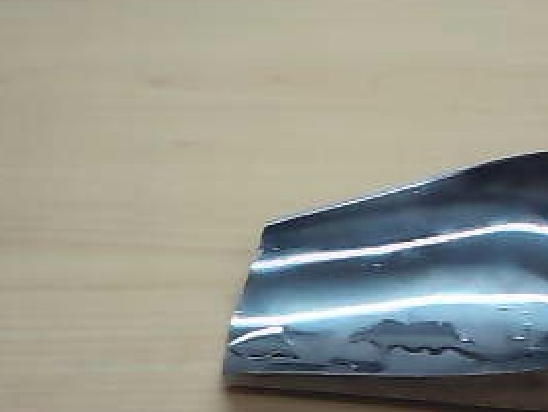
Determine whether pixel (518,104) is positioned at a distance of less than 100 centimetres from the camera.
yep
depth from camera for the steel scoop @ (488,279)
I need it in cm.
33.4 centimetres
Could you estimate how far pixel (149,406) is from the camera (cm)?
31.7 centimetres
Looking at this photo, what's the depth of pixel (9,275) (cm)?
38.7 centimetres
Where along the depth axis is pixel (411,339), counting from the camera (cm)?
32.3 centimetres
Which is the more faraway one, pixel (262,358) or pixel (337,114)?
pixel (337,114)
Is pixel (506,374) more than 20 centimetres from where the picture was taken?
yep
